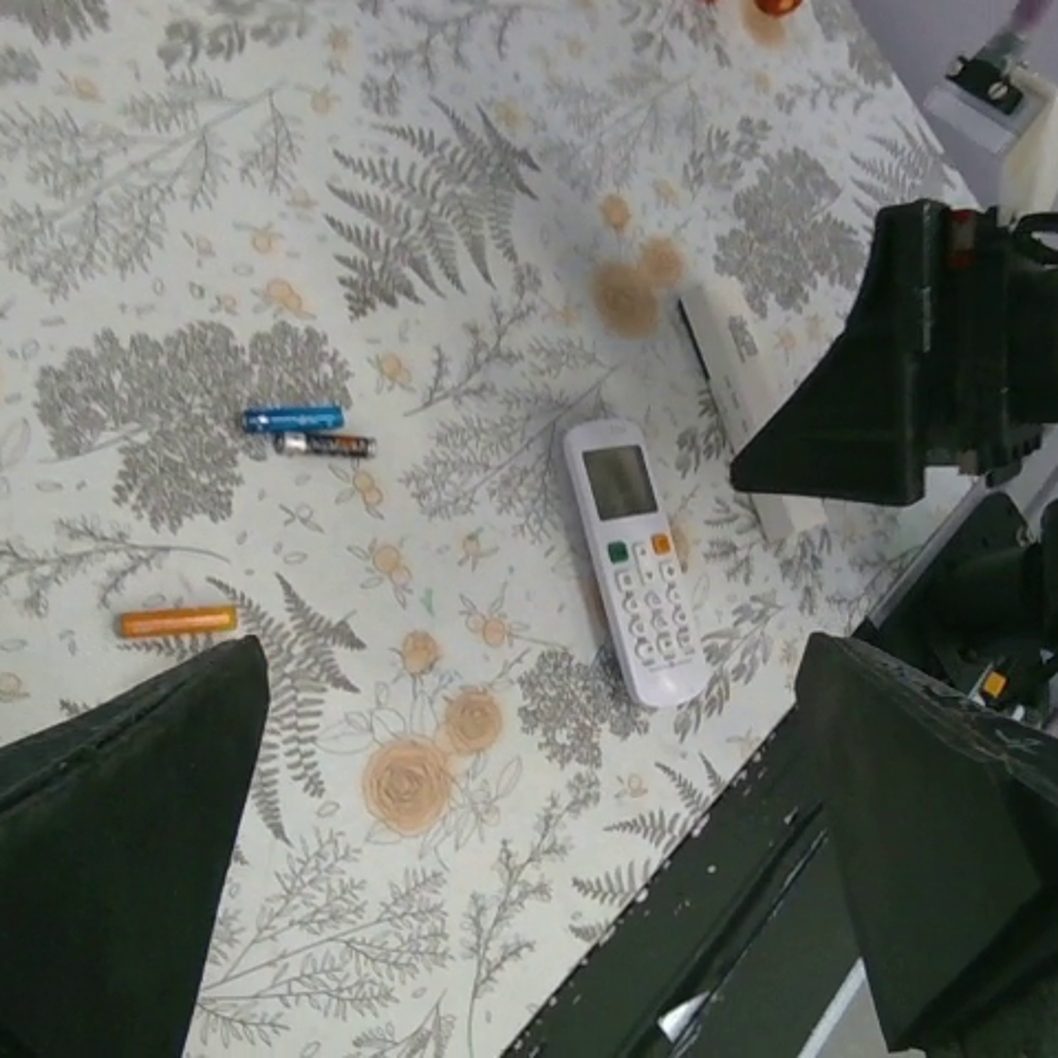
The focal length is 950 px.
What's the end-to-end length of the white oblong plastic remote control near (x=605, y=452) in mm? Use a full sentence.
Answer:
The estimate for the length of the white oblong plastic remote control near (x=605, y=452) is 145 millimetres.
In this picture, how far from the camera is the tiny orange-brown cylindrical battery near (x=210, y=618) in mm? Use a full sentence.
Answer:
The tiny orange-brown cylindrical battery near (x=210, y=618) is at a depth of 376 millimetres.
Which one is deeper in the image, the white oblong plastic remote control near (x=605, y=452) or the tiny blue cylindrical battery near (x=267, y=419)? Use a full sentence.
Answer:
Seen from the camera, of the tiny blue cylindrical battery near (x=267, y=419) and the white oblong plastic remote control near (x=605, y=452) the further one is the white oblong plastic remote control.
